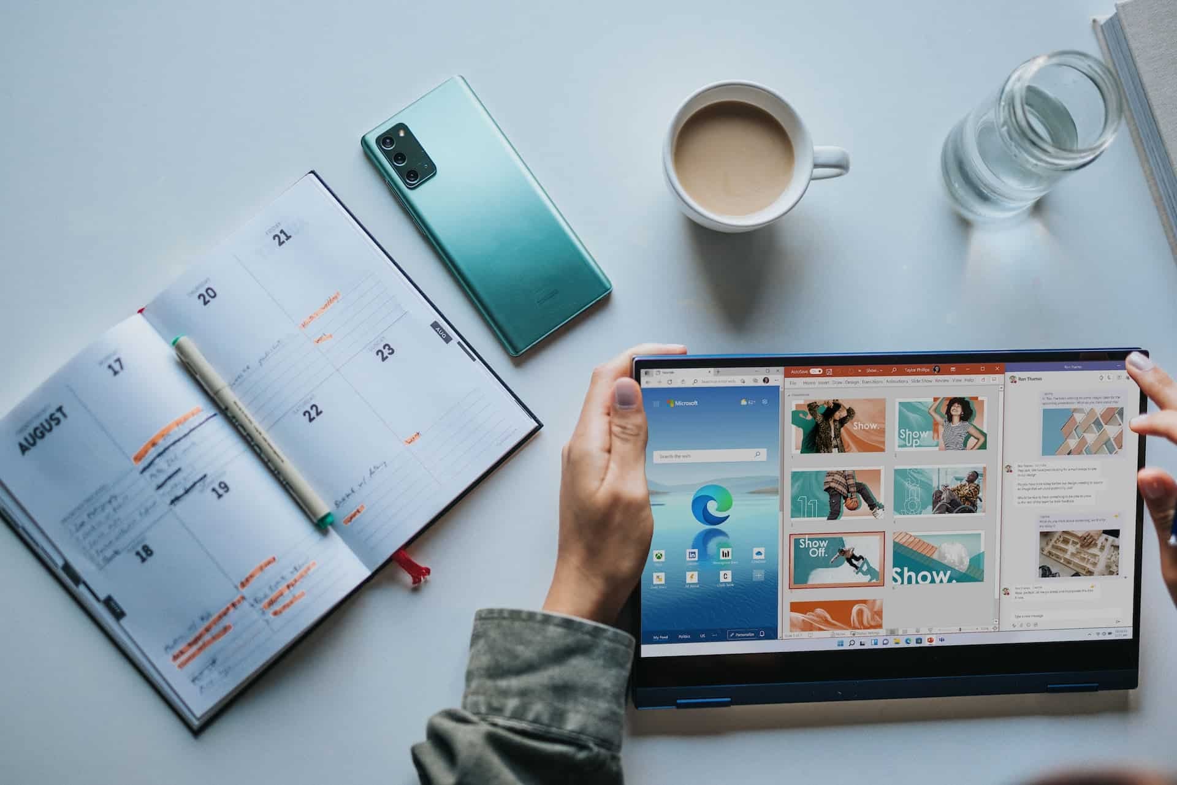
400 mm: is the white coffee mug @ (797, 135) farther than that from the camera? yes
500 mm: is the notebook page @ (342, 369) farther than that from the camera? yes
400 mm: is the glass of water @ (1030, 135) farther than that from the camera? yes
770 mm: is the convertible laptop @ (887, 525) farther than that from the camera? no
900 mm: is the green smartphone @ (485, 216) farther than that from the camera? no
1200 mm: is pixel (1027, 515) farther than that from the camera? no
